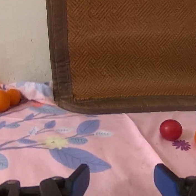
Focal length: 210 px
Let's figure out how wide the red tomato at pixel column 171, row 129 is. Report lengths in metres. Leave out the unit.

0.031

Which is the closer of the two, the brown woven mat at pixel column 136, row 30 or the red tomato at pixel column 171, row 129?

red tomato

